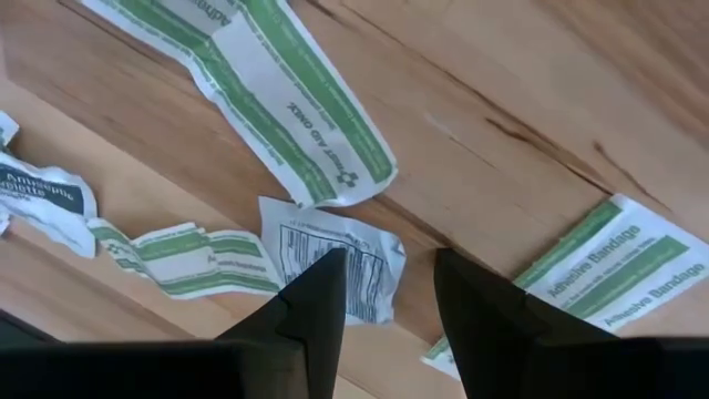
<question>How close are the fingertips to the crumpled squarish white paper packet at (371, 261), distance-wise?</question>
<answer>0.8 cm</answer>
